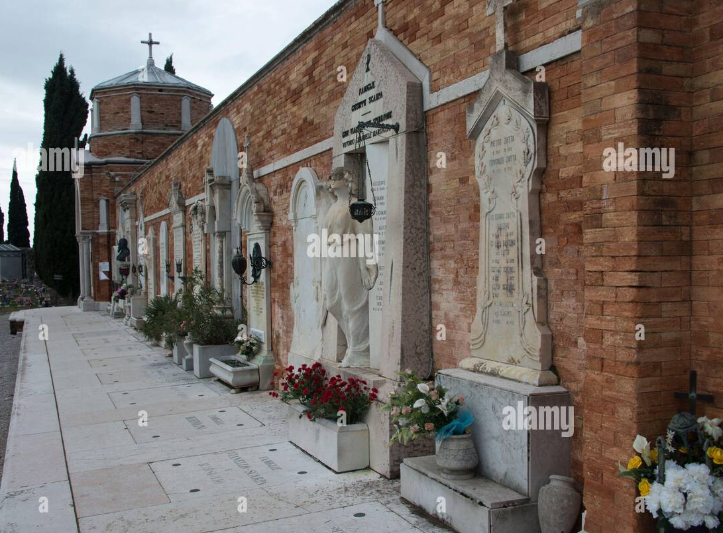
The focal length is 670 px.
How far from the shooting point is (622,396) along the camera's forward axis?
11.9 feet

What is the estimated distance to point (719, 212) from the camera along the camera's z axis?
354cm

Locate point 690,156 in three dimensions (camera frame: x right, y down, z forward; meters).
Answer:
(1.78, -0.60, 3.67)

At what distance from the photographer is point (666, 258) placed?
3.60 metres

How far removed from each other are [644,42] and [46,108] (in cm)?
3509

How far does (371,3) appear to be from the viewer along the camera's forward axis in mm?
6993

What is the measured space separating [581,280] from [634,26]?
4.86 ft

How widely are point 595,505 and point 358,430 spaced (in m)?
2.65

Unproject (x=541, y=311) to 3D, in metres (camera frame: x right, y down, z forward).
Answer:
(1.19, 0.30, 4.43)

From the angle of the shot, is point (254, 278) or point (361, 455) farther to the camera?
point (254, 278)

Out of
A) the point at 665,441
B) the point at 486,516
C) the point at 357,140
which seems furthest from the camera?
the point at 357,140

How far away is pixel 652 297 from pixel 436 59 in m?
3.10

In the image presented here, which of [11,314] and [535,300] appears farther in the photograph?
[11,314]

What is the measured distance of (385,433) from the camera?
584 cm

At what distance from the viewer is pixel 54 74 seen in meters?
33.3

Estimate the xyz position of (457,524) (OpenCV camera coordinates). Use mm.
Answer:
(651, 1748, 4508)

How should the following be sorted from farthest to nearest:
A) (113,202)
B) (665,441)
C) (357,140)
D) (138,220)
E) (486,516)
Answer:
(113,202), (138,220), (357,140), (486,516), (665,441)

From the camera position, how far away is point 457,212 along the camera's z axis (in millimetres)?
5474

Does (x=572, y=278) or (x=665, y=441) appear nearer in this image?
(x=665, y=441)

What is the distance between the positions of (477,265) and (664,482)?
2.23m

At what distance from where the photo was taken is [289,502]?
208 inches

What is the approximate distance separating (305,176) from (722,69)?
18.1 ft

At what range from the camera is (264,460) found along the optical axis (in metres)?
6.47
